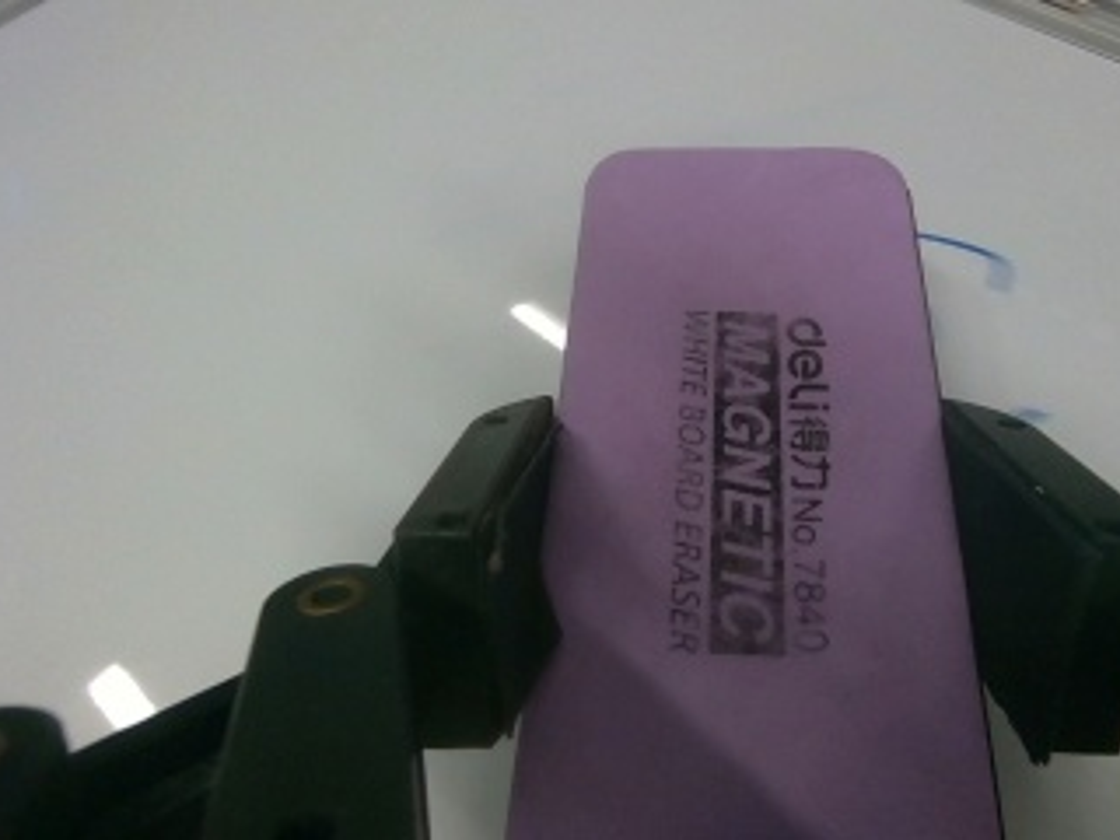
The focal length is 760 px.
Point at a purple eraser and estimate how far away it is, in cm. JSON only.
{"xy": [754, 708], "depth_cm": 7.4}
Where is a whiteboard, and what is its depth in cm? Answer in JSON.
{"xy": [253, 190], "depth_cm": 16.1}
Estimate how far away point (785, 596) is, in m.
0.078
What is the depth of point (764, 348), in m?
0.090
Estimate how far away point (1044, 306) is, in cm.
13.9
